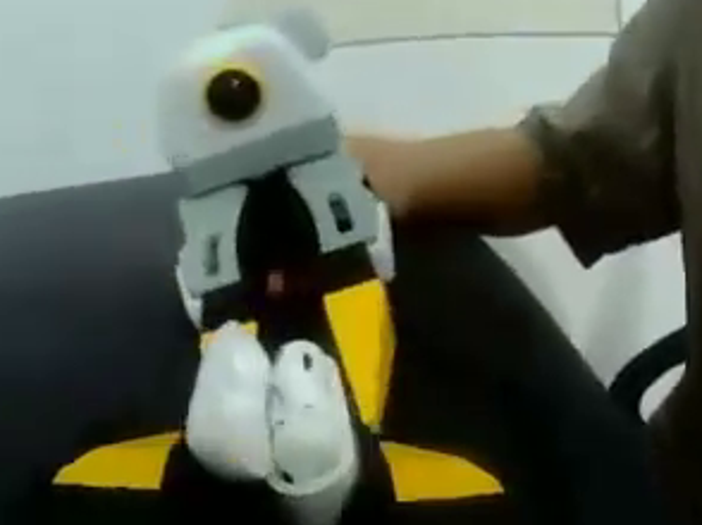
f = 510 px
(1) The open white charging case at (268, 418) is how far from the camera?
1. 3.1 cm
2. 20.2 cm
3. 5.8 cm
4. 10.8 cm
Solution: 4. 10.8 cm
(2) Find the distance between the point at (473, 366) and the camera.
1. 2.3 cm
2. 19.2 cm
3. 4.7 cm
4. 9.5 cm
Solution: 2. 19.2 cm
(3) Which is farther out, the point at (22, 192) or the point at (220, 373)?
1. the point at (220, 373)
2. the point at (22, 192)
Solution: 2. the point at (22, 192)
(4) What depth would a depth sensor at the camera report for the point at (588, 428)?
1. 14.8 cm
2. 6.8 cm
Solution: 1. 14.8 cm
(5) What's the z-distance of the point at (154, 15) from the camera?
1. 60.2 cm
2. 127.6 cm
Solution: 1. 60.2 cm
